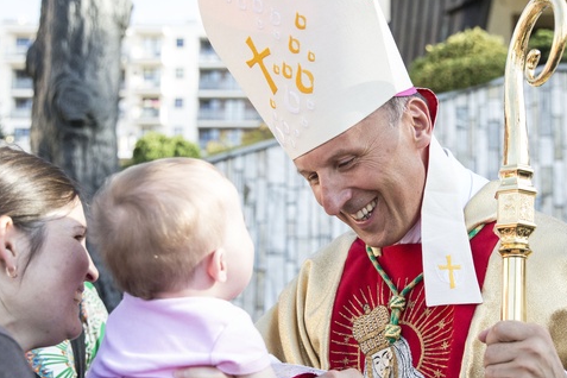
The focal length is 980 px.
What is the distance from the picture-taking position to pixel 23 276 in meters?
1.90

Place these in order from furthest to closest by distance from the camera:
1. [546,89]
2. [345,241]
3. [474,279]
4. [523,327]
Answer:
[546,89]
[345,241]
[474,279]
[523,327]

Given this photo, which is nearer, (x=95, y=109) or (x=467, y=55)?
(x=95, y=109)

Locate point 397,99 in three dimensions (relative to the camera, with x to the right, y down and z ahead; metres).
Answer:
(0.33, -0.26, 2.81)

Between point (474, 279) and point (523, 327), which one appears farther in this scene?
point (474, 279)

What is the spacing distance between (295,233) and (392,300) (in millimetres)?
7759

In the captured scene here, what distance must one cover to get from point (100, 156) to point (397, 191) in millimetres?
3967

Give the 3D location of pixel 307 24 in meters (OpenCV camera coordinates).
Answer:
(0.07, -0.46, 2.72)

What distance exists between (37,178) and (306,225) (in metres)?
8.69

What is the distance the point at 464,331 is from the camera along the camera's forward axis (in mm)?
2647

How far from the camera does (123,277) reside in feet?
6.35

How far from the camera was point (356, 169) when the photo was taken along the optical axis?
273 centimetres

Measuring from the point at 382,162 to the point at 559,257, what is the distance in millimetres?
541

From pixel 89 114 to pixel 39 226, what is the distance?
4.49 metres

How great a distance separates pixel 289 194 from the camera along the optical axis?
10.7 m

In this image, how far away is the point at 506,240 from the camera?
2.38m

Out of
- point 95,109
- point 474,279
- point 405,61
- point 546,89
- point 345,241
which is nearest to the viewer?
point 474,279

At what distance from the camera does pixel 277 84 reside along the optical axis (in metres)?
2.84

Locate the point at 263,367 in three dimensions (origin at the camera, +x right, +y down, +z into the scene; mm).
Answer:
(-41, 367, 2006)

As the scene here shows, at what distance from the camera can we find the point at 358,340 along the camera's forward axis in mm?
2885

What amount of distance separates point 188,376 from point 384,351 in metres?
1.00

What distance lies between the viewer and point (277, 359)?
9.40ft
